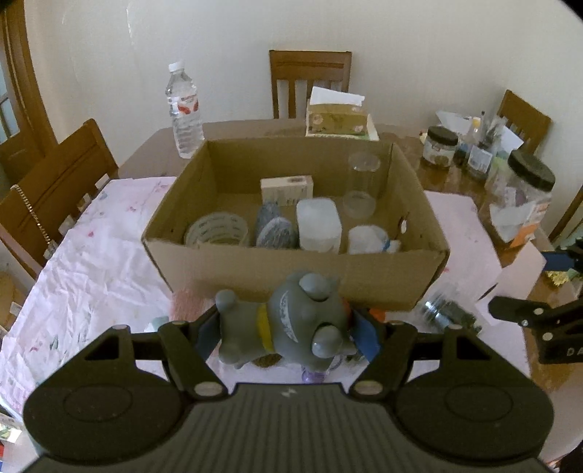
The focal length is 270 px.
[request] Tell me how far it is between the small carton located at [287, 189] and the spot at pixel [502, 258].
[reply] 367 millimeters
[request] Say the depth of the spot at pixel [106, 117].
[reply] 1294 millimeters
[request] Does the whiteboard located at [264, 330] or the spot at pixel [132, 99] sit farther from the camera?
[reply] can't see any whiteboard
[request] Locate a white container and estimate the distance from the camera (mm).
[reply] [319, 224], 278 millimeters
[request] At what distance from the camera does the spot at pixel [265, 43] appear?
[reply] 1022 millimeters
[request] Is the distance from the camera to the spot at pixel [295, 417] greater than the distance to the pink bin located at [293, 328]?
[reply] no pink bin in this image
